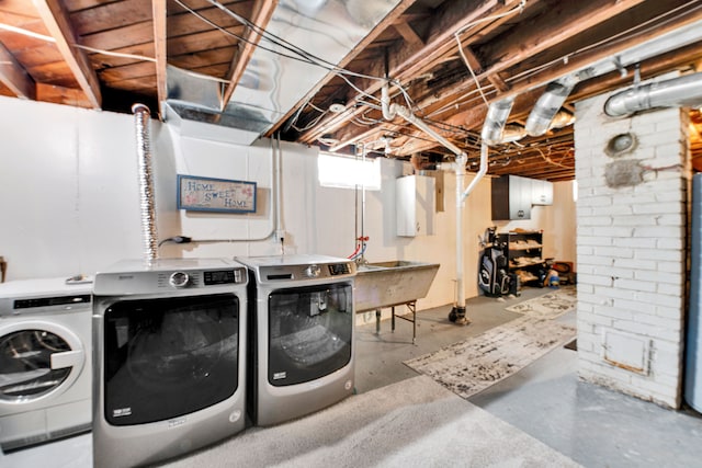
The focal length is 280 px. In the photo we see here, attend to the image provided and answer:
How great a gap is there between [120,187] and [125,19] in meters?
1.39

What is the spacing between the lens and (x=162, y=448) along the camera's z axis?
1537mm

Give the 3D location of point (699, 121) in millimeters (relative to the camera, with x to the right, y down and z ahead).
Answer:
(3592, -1165, 2838)

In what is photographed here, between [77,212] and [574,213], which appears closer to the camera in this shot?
[77,212]

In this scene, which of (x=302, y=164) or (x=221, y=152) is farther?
(x=302, y=164)

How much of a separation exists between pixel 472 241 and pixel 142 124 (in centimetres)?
525

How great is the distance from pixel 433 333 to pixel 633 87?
118 inches

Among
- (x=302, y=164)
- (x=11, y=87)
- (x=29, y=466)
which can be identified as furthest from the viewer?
(x=302, y=164)

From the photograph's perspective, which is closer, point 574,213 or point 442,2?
point 442,2

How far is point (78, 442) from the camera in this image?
175 cm

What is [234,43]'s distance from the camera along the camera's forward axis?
178cm

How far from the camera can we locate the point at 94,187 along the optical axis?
7.70 ft

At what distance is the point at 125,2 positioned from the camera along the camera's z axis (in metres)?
1.49

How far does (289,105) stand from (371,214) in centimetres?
212

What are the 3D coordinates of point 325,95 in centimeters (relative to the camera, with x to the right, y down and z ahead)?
(-24, -131, 261)

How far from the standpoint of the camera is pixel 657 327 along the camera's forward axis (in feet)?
6.70

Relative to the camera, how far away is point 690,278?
2014 mm

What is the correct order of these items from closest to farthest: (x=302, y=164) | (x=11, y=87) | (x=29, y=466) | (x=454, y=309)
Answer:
(x=29, y=466)
(x=11, y=87)
(x=302, y=164)
(x=454, y=309)

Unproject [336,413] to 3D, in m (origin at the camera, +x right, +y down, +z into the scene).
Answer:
(-0.11, 1.32, 2.01)

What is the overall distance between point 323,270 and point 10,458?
82.9 inches

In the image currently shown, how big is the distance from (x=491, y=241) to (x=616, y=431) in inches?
162

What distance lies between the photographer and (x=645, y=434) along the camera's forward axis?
1790mm

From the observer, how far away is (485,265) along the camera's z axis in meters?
5.43
